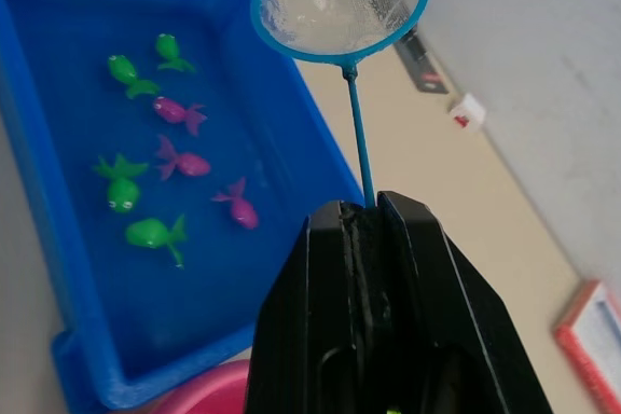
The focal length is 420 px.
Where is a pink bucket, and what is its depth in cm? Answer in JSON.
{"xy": [194, 404], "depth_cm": 19.6}
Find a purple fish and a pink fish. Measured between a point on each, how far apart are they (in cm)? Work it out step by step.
Purple fish: pixel (170, 110), depth: about 30.3 cm
Pink fish: pixel (243, 212), depth: about 30.2 cm
Difference in the image plane: about 9.0 cm
Depth difference = 30.3 - 30.2 = 0.1 cm
Total distance = sqrt(difference in the image plane^2 + depth difference^2) = sqrt(9.0^2 + 0.1^2) = 9.0 cm
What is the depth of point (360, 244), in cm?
7.5
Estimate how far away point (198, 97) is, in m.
0.34
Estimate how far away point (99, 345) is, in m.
0.19
